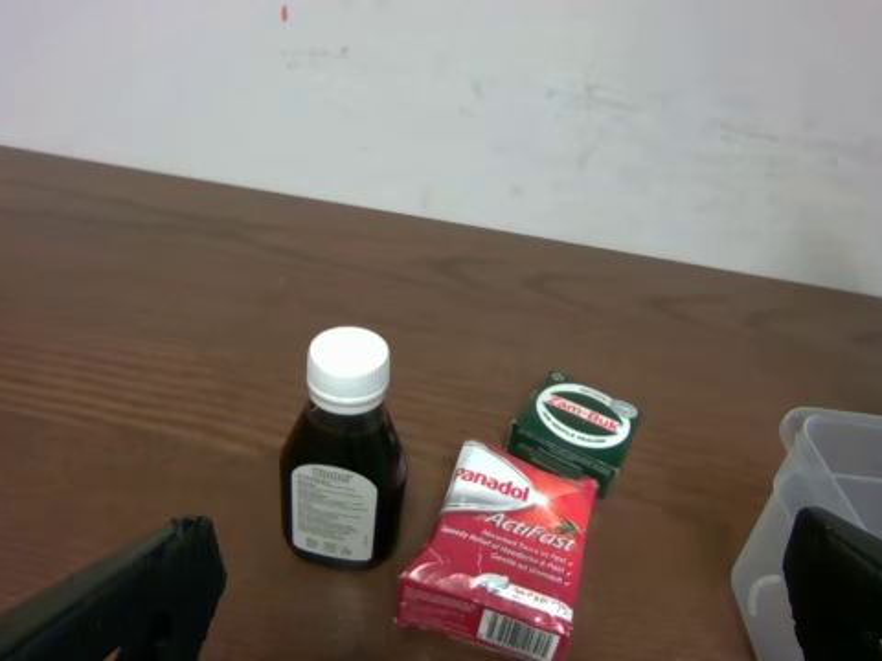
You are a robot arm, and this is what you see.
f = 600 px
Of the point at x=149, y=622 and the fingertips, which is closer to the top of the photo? The fingertips
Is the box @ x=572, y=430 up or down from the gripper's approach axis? Down
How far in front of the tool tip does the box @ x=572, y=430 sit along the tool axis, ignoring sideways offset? ~0.203 metres
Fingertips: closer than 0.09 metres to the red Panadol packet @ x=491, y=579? No
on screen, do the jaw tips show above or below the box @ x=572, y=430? Below
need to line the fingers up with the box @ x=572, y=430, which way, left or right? Right
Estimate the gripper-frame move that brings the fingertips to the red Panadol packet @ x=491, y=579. Right by 0.001 metres, then down by 0.120 metres, then forward by 0.099 metres
